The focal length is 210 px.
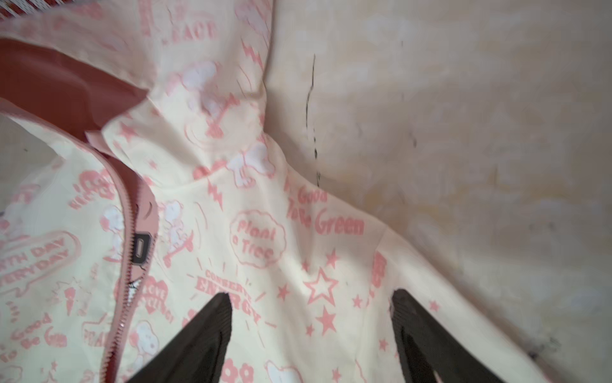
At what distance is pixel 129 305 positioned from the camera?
0.199 metres

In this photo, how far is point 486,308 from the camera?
14.1 cm

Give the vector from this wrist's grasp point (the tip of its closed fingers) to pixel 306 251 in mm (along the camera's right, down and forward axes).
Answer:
(-1, -6, 68)

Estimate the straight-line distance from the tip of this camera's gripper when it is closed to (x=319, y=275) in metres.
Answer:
0.066

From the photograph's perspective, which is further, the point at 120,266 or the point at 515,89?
the point at 120,266

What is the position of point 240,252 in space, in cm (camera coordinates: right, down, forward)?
(-5.2, 4.5, 16.5)

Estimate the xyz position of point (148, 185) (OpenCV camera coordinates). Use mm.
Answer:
(-160, -3, 215)

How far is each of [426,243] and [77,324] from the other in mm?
318

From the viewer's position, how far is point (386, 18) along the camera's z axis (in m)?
0.201

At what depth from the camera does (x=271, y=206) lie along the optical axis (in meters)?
0.166

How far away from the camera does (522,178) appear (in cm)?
15.2

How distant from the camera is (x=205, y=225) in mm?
183

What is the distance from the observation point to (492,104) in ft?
0.545

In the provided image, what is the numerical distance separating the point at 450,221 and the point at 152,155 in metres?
0.236

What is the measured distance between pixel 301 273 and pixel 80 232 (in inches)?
9.16

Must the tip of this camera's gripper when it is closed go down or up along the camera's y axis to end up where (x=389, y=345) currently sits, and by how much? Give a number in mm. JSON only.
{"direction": "down", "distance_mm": 47}

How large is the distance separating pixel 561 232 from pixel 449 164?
0.077 metres

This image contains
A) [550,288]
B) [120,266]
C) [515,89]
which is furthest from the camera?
[120,266]

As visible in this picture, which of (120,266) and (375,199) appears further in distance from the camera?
(120,266)

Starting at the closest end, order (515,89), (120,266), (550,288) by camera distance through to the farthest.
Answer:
(550,288)
(515,89)
(120,266)

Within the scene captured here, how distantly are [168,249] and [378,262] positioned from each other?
0.183 m

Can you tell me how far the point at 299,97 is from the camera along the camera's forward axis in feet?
0.676

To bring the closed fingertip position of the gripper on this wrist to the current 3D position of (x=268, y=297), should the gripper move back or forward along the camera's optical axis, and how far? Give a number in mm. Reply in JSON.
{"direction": "forward", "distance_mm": 64}

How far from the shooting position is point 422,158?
17.1cm

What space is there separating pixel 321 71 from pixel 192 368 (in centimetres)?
21.6

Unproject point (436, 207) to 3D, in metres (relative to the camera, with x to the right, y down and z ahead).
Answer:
(0.097, 0.013, 0.162)
